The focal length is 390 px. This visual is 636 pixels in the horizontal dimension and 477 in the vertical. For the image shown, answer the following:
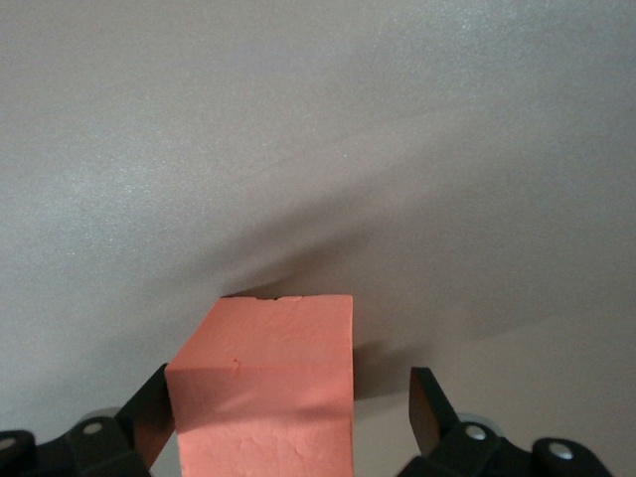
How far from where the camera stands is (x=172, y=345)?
18.7 cm

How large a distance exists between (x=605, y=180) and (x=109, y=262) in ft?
0.712

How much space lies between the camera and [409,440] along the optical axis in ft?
0.643

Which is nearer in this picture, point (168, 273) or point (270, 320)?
point (270, 320)

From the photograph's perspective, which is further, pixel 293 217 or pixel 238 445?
pixel 293 217

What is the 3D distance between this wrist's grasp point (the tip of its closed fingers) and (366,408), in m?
0.048

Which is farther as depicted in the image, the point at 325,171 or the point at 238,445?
the point at 325,171

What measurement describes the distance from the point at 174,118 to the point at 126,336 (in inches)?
4.22

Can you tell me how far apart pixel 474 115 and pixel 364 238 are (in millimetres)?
66

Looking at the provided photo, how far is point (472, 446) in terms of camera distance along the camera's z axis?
98 mm

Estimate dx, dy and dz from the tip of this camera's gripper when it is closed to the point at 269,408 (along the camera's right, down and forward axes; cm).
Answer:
(-0.7, -0.8, -3.8)

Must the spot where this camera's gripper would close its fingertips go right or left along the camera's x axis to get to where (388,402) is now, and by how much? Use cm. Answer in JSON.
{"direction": "right", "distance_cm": 4.3}

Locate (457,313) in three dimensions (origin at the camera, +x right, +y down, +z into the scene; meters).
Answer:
(0.062, 0.032, 0.175)

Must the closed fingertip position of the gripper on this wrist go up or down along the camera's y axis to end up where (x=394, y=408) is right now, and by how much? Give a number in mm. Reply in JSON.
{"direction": "down", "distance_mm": 21}

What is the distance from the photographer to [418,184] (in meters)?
0.159

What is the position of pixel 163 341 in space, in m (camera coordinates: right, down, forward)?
(-0.077, 0.048, 0.187)

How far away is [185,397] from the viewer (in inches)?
4.99

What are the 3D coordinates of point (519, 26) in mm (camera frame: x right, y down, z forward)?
(73, -80, 141)

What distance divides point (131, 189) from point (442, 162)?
0.132m

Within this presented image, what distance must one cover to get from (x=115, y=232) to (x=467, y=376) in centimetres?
17.7

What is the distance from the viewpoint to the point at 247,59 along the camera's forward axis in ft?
0.489

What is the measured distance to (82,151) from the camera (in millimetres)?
163

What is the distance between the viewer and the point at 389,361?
18.3 centimetres

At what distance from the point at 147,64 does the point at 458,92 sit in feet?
0.403

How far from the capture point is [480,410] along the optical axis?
0.619 feet
